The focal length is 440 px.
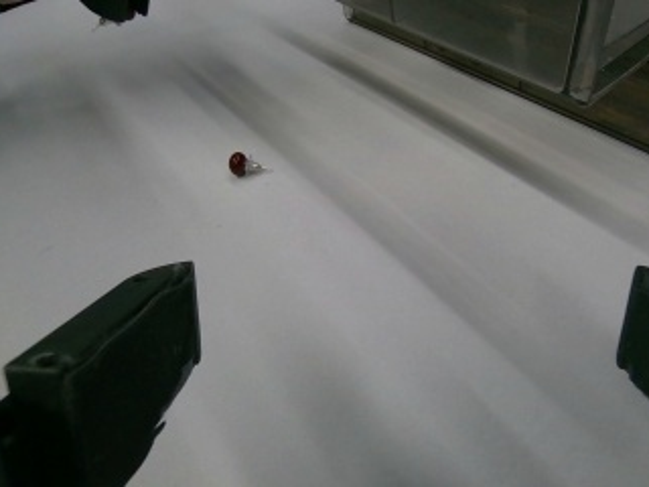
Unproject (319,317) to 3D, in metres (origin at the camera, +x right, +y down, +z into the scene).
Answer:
(-0.002, 0.027, 0.164)

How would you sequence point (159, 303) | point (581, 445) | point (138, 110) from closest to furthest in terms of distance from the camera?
point (159, 303)
point (581, 445)
point (138, 110)

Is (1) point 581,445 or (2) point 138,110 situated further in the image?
(2) point 138,110

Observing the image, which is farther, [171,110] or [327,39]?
[327,39]

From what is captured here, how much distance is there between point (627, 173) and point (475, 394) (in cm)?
12.0

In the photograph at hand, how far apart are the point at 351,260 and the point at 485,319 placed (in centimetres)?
5.7

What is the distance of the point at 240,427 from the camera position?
145 millimetres

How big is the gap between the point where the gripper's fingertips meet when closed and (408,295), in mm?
54

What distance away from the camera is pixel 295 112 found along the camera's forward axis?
25.5 centimetres

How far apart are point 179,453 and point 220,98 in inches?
8.30

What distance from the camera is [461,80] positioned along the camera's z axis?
242 millimetres

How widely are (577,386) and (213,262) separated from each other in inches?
5.70

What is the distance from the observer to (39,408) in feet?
0.171

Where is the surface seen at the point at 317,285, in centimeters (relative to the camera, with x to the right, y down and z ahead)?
(-0.2, 1.6, 17.4)

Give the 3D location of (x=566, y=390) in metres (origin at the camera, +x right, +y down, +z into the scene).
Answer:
(0.074, 0.045, 0.128)

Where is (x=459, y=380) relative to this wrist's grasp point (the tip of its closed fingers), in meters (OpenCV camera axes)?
(0.025, 0.037, 0.026)

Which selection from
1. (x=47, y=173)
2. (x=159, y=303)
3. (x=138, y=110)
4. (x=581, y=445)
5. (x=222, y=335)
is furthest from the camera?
(x=138, y=110)

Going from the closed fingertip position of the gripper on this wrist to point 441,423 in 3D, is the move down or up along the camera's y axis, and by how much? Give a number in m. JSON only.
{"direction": "down", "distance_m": 0.048}

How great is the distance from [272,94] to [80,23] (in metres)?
0.263

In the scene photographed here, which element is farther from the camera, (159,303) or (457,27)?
(457,27)

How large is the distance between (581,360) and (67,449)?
0.448 ft

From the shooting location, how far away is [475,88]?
235mm

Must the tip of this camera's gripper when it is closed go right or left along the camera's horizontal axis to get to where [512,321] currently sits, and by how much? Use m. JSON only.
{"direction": "right", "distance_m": 0.046}

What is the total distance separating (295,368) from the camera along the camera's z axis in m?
0.154

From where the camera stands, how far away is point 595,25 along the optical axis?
0.331 ft

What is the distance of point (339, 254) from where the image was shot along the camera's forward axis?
18.1 centimetres

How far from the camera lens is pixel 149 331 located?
0.066m
